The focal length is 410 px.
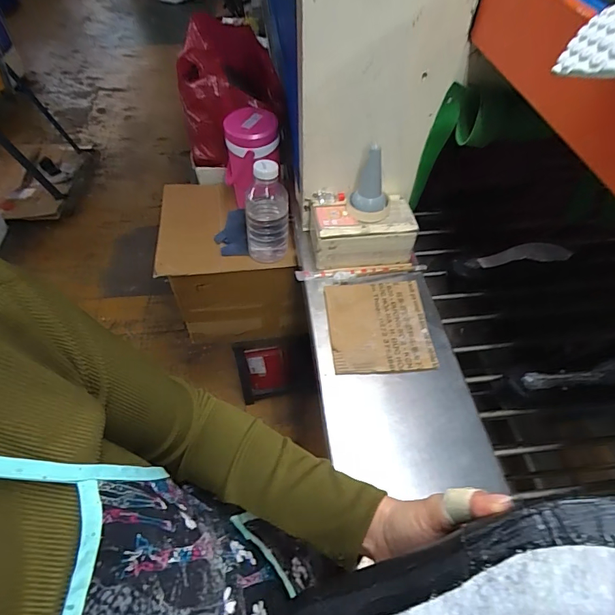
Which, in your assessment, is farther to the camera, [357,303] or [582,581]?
[357,303]

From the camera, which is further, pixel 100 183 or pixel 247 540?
pixel 100 183

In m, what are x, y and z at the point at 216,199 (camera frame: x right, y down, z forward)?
(-0.246, -0.291, 1.103)

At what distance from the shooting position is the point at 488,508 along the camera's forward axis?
242mm

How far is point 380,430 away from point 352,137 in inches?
20.97

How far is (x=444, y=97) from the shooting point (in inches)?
27.60

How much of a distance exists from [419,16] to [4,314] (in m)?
0.675

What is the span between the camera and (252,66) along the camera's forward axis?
1077 millimetres

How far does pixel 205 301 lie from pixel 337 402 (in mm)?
515

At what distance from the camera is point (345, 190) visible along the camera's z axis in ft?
2.720

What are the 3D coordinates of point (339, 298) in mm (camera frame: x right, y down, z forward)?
(62, -18, 784)

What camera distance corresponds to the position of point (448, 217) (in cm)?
103.3

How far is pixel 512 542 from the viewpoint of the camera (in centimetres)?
21.6

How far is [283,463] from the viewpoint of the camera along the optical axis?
1.167ft

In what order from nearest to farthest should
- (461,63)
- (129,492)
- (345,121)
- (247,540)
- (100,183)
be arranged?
(129,492) < (247,540) < (461,63) < (345,121) < (100,183)

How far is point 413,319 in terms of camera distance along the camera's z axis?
0.748m

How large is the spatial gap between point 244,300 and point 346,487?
75.1 cm

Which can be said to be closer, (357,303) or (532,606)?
(532,606)

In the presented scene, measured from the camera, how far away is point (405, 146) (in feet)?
2.555

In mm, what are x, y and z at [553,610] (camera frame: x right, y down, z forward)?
(116, 143, 192)

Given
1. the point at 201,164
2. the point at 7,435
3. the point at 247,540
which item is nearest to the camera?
the point at 7,435

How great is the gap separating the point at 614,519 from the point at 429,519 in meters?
0.107

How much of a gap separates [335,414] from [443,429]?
163mm
